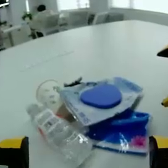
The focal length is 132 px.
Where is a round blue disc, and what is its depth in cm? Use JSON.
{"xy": [101, 97], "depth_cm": 29.1}
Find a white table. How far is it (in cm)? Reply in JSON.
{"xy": [2, 80], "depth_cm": 47.8}
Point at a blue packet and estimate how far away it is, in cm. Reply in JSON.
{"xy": [125, 134], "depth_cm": 23.1}
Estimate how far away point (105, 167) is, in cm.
18.8
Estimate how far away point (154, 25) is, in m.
1.432
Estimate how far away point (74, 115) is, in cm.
22.3
